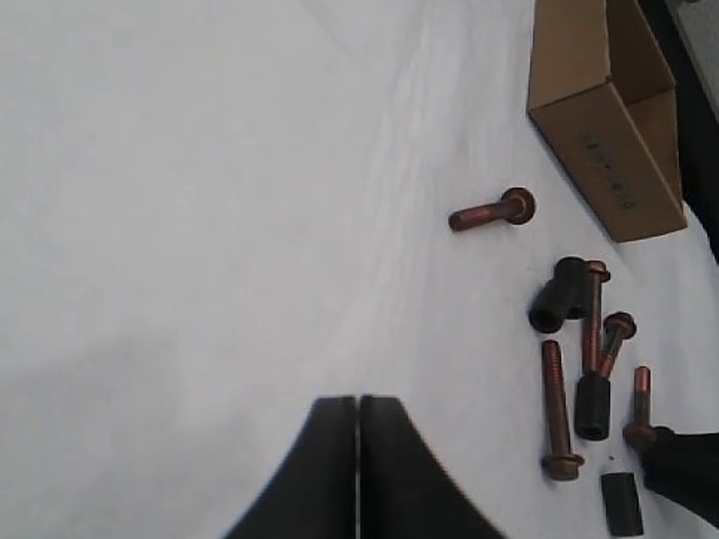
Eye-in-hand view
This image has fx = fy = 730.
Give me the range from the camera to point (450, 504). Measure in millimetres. Depth: 84 millimetres.
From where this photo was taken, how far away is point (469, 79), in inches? Roughly 16.0 inches from the viewpoint.
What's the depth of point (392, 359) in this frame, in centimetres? Depth: 29.1 centimetres.
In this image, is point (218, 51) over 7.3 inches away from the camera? Yep.
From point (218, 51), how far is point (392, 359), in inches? It's about 5.2 inches.
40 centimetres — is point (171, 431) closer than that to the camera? Yep.
